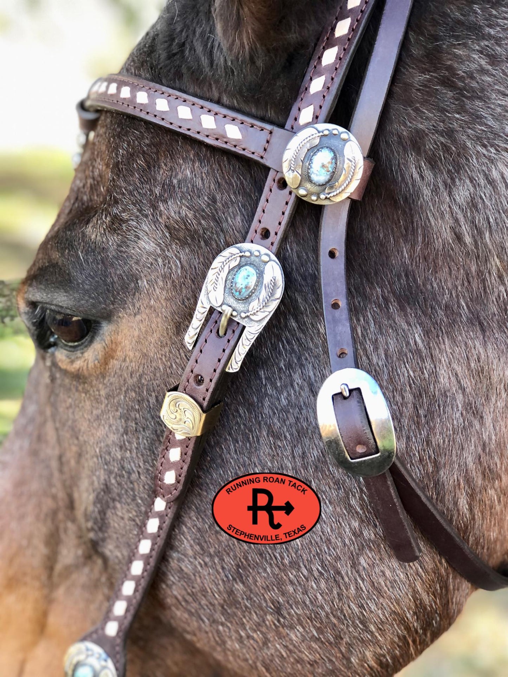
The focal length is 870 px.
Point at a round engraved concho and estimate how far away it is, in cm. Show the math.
Position in the image: (323, 163)
Opposite edges: (301, 197), (345, 129)
Apparent span = √((345 - 301)² + (197 - 129)²) = 81 px
Real span ≈ 4.5 cm
Depth = focal length · real span / apparent span = 870 · 4.5 / 81 = 48.3 cm
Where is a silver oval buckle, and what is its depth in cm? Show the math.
Position in the image: (374, 417)
Opposite edges: (340, 370), (375, 474)
Apparent span = √((375 - 340)² + (474 - 370)²) = 110 px
Real span ≈ 6.3 cm
Depth = focal length · real span / apparent span = 870 · 6.3 / 110 = 49.8 cm
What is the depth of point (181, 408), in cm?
52.2
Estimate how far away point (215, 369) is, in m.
0.514
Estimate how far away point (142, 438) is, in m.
0.560
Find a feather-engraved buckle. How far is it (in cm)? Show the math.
Position in the image: (240, 295)
Opposite edges: (227, 370), (261, 246)
Apparent span = √((261 - 227)² + (370 - 246)²) = 129 px
Real span ≈ 7.4 cm
Depth = focal length · real span / apparent span = 870 · 7.4 / 129 = 49.9 cm
